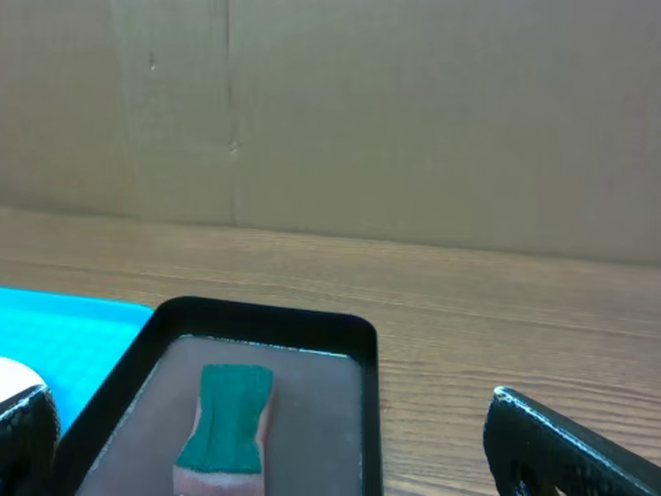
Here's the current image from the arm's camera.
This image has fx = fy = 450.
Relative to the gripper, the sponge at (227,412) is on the left.
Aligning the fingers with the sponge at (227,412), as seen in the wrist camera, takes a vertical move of 15.2 centimetres down.
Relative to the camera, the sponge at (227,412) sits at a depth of 29.5 centimetres.
